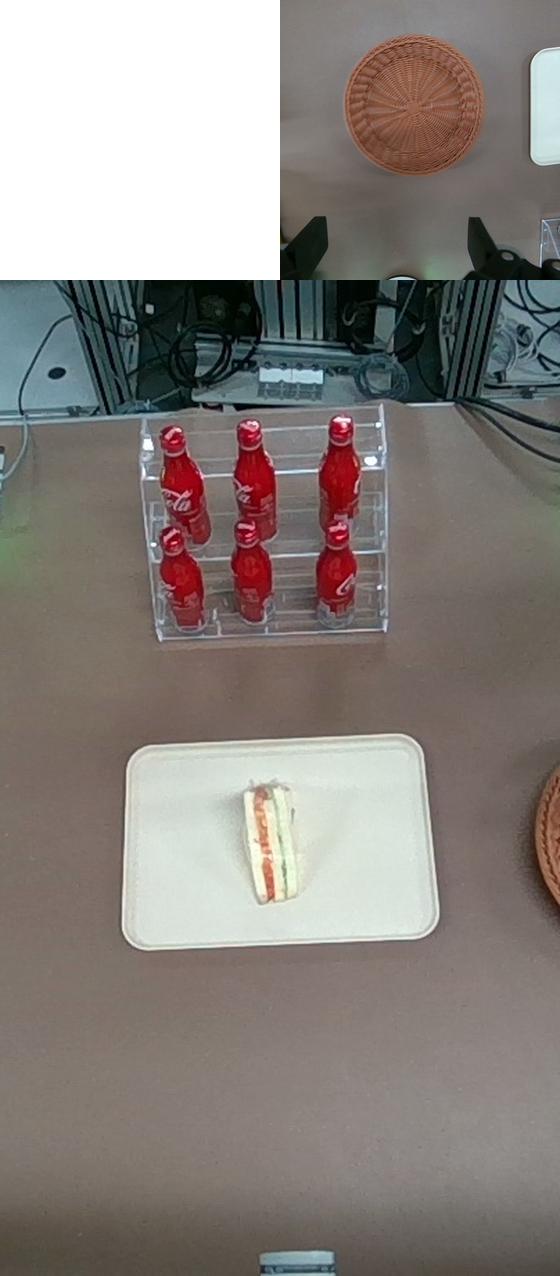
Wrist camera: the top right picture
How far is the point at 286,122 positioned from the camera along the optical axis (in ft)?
1.846

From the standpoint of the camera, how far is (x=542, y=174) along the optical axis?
593 mm

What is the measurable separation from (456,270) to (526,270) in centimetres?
65.3

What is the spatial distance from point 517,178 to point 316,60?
549mm

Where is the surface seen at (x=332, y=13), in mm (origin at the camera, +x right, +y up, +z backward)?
(-185, 265, -501)

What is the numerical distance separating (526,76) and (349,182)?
490 millimetres

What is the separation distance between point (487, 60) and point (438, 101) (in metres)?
0.138

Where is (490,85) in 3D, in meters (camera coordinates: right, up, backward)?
(0.158, 0.121, -0.538)

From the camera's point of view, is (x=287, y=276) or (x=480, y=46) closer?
(x=287, y=276)

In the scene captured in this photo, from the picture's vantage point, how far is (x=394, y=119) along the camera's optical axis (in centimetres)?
54.6

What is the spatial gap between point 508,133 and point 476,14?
0.892 ft

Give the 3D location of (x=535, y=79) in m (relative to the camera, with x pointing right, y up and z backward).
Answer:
(0.254, 0.134, -0.532)

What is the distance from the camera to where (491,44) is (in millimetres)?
516

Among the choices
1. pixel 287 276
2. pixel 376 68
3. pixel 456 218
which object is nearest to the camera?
pixel 287 276

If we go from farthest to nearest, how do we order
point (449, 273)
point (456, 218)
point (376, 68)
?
point (449, 273)
point (456, 218)
point (376, 68)

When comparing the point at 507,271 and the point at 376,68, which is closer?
the point at 507,271

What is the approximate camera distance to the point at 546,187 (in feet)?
1.974

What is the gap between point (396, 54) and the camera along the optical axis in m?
0.496

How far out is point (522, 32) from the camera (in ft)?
1.670

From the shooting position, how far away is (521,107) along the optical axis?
55.0 centimetres

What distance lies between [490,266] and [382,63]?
0.469 m

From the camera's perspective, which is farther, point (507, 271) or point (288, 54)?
point (288, 54)

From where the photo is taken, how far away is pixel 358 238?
0.644 meters
